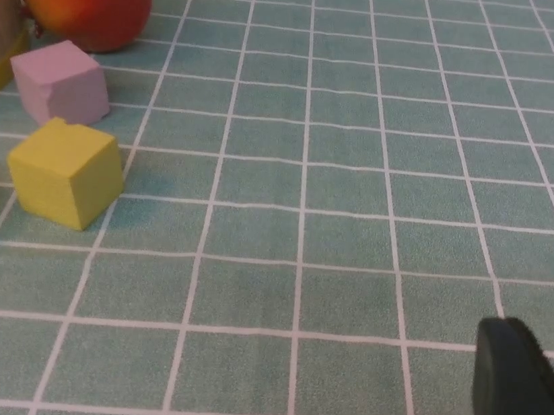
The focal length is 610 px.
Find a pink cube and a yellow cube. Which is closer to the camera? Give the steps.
Pink cube: pixel (60, 79), depth ≈ 32.7 cm
Yellow cube: pixel (66, 161), depth ≈ 27.9 cm
Comparison: 27.9 < 32.7
Closer: yellow cube
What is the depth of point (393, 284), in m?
0.292
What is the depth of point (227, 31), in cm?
45.3
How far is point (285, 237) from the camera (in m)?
0.307
